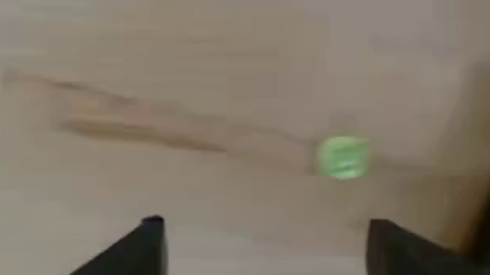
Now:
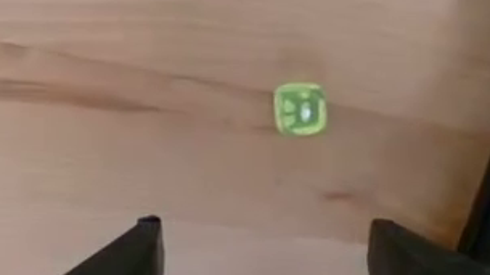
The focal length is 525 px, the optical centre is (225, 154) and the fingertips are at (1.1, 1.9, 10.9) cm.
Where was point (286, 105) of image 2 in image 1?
[331, 154]
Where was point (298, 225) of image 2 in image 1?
[329, 247]
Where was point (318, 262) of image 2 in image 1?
out of view
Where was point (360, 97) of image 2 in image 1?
[388, 150]
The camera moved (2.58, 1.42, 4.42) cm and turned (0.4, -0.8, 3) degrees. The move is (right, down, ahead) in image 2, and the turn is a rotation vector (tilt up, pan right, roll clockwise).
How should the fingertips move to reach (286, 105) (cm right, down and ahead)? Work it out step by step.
Match in image 1: (331, 154)
Lens distortion: small
Without the rotation = (331, 154) rotated by (-0.4, 0.8, -3) degrees = (339, 152)
Shift in x = 339 - 286 = 53 px
Pixels from centre = 339 - 225 = 114 px
Depth = (focal length × move right - pixels from centre × move ahead) / shift = (525 × 2.58 - 114 × 4.42) / 53 = (1354.5 - 503.88) / 53 = 850.62 / 53 = 16.0 cm
Right of the camera = (x - centre x) × depth / focal length = (286 - 225) × 16.0 / 525 = 1.9 cm
Down from the camera = (y - centre y) × depth / focal length = (105 - 154) × 16.0 / 525 = -1.5 cm
Offset = (right, down, depth) - fingertips = (1.9, -1.5, 16.0) - (1.1, 1.9, 10.9) = (0.8, -3.4, 5.1) cm
Between the fingers? no
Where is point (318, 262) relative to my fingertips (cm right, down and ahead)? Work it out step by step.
Match in image 1: out of view, so can't triangulate
Estimated depth ≈ 18.0 cm
Right of the camera = (x - centre x) × depth / focal length = (318 - 225) × 18.0 / 525 = 3.2 cm
Down from the camera = (y - centre y) × depth / focal length = (262 - 154) × 18.0 / 525 = 3.7 cm
Offset = (right, down, depth) - fingertips = (3.2, 3.7, 18.0) - (1.1, 1.9, 10.9) = (2.1, 1.8, 7.1) cm
Between the fingers? no
